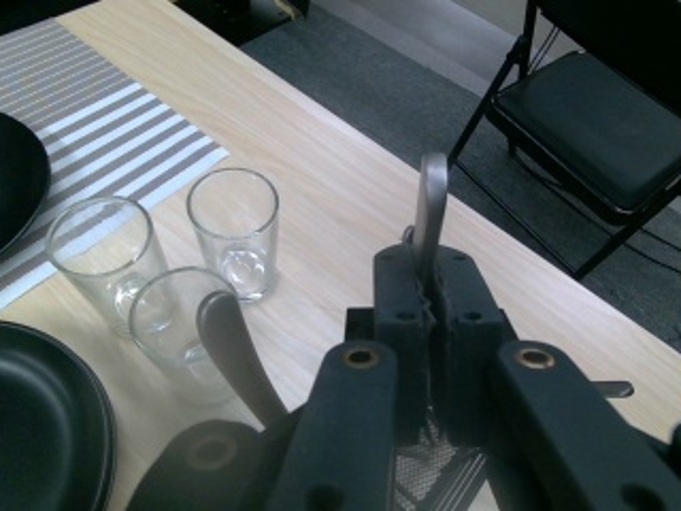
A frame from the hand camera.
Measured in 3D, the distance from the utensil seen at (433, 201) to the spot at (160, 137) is 47 cm.
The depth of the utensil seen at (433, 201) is 9 cm.
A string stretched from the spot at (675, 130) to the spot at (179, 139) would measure 104 cm.
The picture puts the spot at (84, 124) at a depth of 50 cm.
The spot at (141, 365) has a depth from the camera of 37 cm.
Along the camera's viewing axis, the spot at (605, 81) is 103 cm out.
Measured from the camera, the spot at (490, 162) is 149 cm away.
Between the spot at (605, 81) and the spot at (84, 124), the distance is 107 cm.
